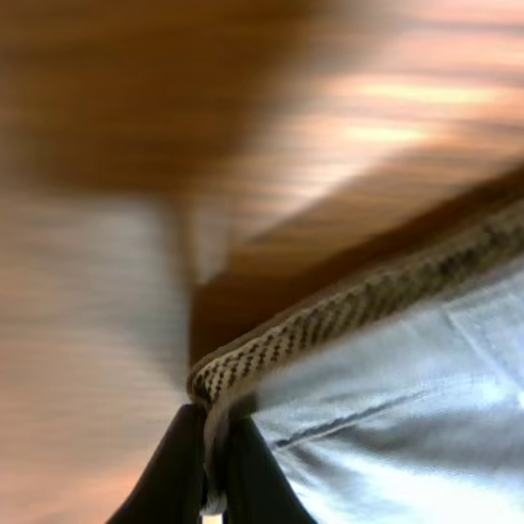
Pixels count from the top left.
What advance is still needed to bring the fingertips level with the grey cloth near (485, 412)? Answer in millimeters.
11
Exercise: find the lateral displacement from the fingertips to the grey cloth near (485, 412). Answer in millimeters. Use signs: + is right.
62
